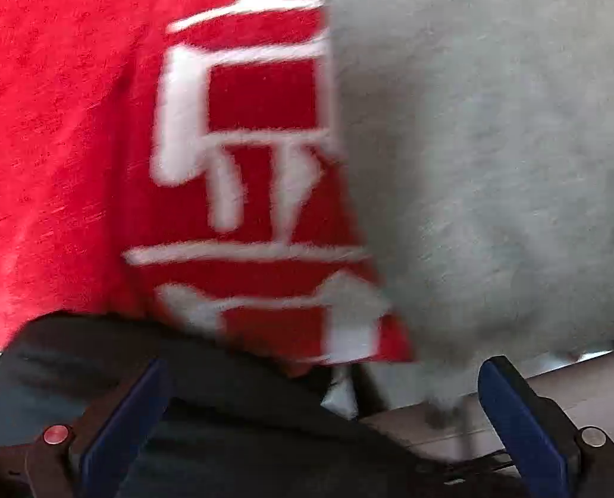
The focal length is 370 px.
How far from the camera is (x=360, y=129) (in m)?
0.12

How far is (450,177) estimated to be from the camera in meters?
0.12

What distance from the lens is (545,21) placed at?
0.334 feet

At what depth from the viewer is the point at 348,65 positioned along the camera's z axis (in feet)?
0.38

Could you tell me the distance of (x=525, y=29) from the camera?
10.3cm

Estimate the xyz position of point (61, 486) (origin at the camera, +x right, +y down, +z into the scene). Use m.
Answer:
(-0.046, 0.044, 0.046)

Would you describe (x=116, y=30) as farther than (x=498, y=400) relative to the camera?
Yes

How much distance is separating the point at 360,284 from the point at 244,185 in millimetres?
54

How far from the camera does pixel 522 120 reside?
0.11 meters

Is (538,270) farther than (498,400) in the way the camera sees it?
Yes

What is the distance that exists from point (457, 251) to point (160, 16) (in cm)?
15.0

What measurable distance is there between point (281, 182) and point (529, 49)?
10.7 cm

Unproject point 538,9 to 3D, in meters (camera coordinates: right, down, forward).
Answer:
(0.090, -0.096, 0.101)

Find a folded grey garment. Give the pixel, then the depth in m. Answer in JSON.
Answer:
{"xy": [547, 113], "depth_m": 0.107}

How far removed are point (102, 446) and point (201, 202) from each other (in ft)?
0.29

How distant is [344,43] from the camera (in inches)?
4.53

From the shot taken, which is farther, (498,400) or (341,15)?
(341,15)

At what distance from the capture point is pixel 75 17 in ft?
0.40
